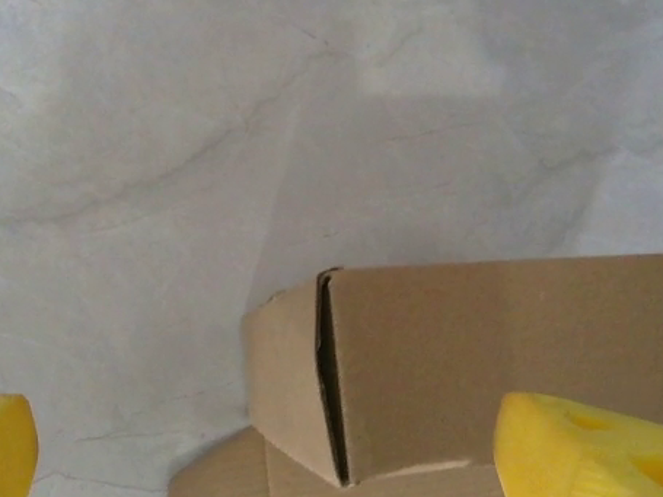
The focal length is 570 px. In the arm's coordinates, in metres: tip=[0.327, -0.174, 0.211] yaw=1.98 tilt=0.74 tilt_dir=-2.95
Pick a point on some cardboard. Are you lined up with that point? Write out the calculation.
Cardboard: pixel (382, 368)
Spot straight below the gripper: (188, 384)
Error right in the image: about 0.036 m
Error up in the image: about 0.008 m
Image right, in the arm's axes = (cos(yaw), sin(yaw)) = (cos(1.98), sin(1.98)) = (-0.398, 0.917)
Image up, in the arm's axes = (-sin(yaw), cos(yaw)) = (-0.917, -0.398)
Move = error right * image right + error up * image up = 0.036 * (-0.398, 0.917) + 0.008 * (-0.917, -0.398) = (-0.022, 0.030) m
Goal = tip + move = (0.327, -0.174) + (-0.022, 0.030) = (0.305, -0.144) m
Distance to move = sqrt((-0.022)^2 + 0.030^2) = 0.037 m
Lined up (within 0.02 m)? 0.037 >= 0.02, so no
